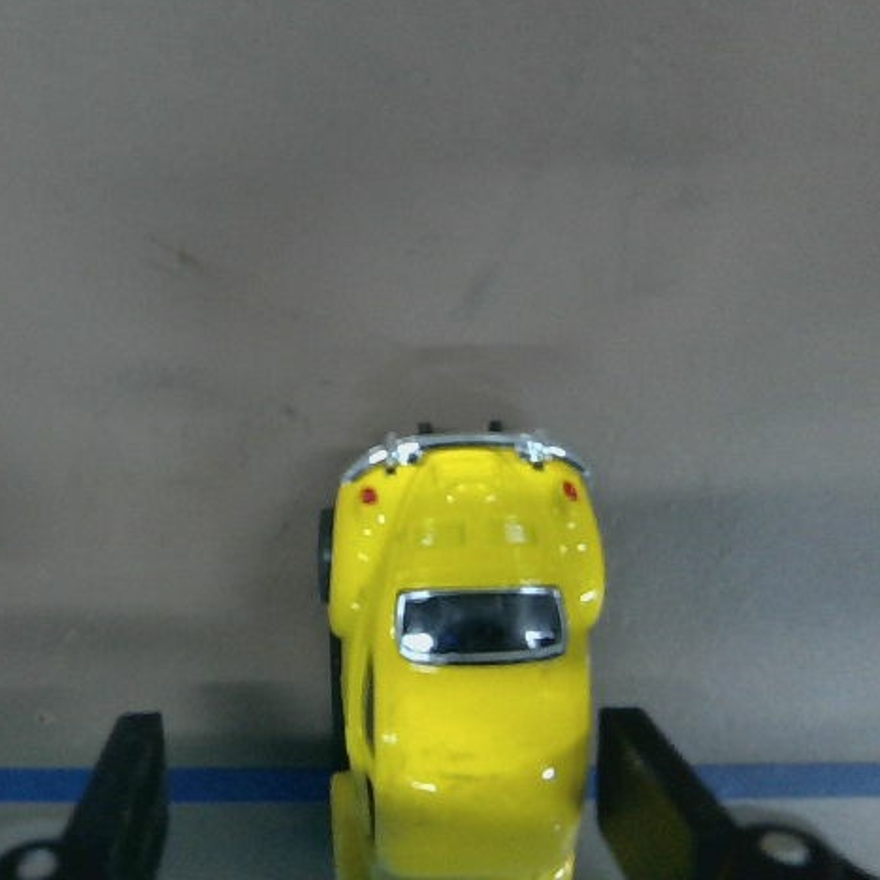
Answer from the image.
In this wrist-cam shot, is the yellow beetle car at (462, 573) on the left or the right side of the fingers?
right
